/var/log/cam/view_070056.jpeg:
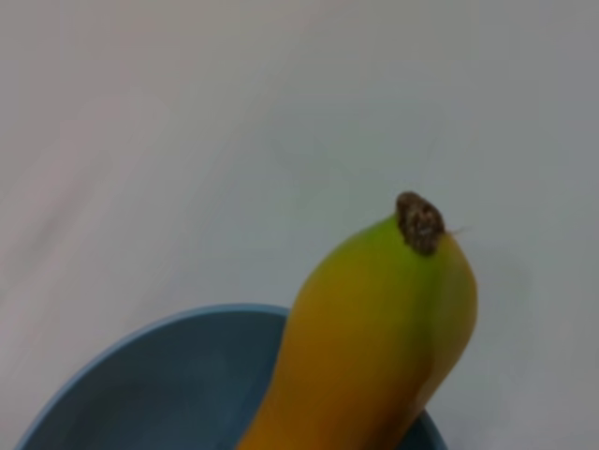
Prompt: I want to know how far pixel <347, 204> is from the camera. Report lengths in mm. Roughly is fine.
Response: 317 millimeters

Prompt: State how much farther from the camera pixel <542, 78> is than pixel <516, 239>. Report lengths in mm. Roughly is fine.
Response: 54 millimeters

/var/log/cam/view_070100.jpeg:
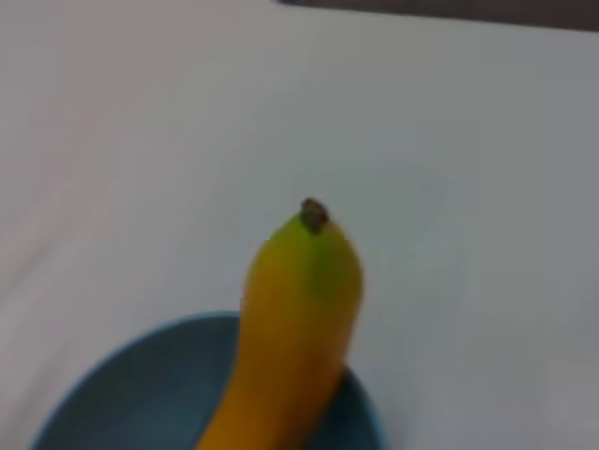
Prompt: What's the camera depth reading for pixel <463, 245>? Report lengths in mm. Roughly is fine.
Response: 329 millimeters

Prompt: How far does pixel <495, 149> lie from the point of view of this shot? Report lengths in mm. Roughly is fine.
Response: 369 millimeters

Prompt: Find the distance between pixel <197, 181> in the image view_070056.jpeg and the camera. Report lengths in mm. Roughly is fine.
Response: 351 millimeters

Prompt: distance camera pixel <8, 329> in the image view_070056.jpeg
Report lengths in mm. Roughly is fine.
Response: 319 millimeters

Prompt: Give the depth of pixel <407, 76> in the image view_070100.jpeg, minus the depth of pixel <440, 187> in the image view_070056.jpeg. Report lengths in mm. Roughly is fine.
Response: 124 millimeters

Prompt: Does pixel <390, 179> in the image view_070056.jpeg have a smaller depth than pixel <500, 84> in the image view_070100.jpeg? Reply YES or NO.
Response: YES

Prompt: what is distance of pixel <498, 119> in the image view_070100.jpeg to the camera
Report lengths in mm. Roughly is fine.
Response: 385 millimeters

